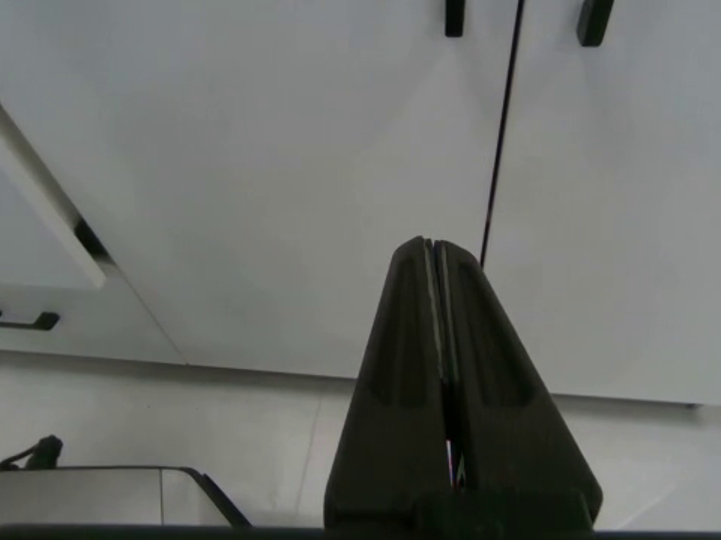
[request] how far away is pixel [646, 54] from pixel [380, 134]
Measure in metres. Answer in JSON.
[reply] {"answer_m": 0.191}
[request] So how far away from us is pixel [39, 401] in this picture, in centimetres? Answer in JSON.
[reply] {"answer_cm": 79.8}
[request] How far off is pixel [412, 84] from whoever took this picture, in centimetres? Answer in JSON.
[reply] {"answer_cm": 34.9}
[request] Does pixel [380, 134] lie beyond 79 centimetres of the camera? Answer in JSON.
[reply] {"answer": false}
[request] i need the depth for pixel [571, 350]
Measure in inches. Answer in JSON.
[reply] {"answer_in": 23.8}
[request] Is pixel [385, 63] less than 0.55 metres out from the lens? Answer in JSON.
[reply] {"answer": true}
